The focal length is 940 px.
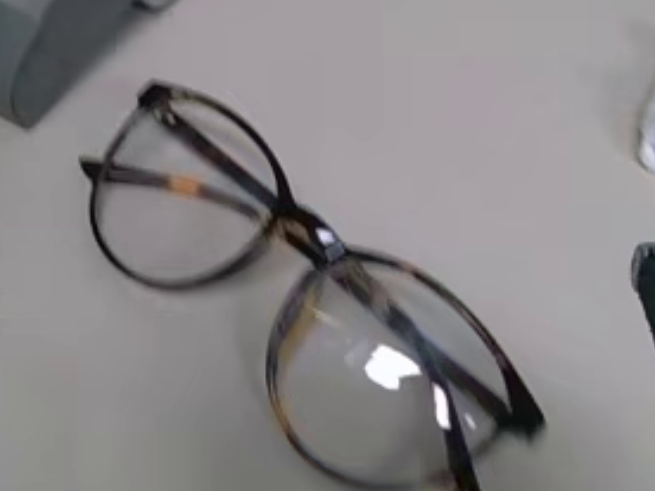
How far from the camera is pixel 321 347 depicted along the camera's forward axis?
0.228m

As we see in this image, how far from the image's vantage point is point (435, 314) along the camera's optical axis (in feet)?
0.788

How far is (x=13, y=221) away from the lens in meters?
0.235

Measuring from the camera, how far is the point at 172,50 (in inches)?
11.29

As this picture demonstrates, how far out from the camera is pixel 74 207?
0.792 feet

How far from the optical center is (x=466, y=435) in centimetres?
21.9

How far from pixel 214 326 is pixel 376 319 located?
41 mm

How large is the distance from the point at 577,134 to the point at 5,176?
0.561ft

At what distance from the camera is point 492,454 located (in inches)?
8.52

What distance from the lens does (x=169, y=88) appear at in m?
0.273

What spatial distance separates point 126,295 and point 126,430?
37 mm

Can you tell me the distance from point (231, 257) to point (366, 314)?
37 mm

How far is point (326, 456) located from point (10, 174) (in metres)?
0.113

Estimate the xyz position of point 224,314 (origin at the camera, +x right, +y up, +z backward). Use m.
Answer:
(-0.026, -0.017, -0.229)

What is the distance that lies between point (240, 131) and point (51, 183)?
57 millimetres

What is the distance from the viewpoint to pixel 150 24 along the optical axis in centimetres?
29.2

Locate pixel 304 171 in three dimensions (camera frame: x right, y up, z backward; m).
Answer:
(-0.007, 0.021, -0.265)

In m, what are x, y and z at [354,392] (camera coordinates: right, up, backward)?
(0.006, -0.034, -0.221)
